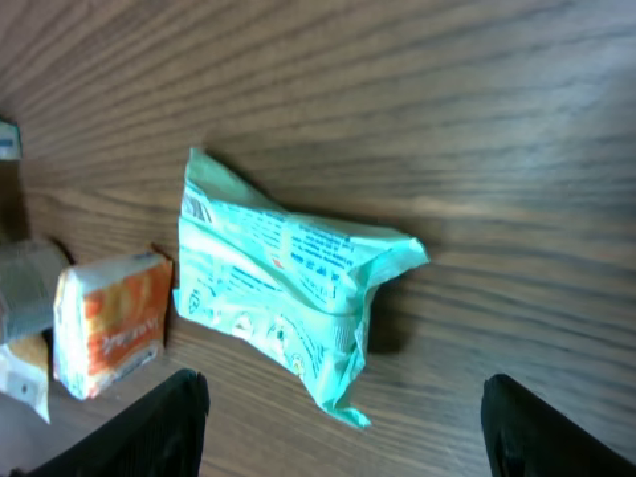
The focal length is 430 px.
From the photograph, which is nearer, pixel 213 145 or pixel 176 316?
pixel 213 145

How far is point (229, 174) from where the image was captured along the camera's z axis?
0.624ft

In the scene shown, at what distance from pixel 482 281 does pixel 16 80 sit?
0.34 m

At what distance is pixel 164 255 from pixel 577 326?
211 millimetres

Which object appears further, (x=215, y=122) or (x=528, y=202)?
(x=215, y=122)

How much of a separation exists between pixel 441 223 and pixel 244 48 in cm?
11.0

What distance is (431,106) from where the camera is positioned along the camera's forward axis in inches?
5.41

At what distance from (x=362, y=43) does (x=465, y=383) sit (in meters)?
0.13

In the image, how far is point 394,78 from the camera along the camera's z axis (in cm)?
14.3

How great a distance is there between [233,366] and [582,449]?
20.2cm

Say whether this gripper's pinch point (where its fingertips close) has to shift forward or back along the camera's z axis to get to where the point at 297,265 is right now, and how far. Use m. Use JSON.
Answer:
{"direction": "forward", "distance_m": 0.055}

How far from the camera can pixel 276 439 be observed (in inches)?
9.09

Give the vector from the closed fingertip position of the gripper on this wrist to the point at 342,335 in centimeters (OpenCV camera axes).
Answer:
(0.1, -0.2, 4.8)

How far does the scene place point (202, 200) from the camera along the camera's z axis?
0.18 metres

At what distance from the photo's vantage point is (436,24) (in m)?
0.13

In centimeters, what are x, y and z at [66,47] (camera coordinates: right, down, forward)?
(-14.8, -11.4, 26.5)

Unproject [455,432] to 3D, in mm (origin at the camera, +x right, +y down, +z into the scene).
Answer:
(53, 74, 161)

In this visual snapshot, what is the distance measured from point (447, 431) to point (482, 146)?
109 mm

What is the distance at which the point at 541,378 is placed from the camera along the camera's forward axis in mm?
135

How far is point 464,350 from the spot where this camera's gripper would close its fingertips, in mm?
72

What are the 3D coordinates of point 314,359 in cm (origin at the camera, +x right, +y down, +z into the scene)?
(-0.1, 4.3, 15.3)

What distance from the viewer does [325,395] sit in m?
0.15

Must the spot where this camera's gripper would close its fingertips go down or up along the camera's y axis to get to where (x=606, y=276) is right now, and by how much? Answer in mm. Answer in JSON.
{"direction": "up", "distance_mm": 24}

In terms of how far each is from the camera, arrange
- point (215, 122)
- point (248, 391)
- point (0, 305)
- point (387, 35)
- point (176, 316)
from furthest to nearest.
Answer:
point (0, 305)
point (176, 316)
point (248, 391)
point (215, 122)
point (387, 35)

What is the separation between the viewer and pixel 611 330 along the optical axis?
4.69 inches

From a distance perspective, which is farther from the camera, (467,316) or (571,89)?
(467,316)

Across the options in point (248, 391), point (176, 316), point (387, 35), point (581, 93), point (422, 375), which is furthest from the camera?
point (176, 316)
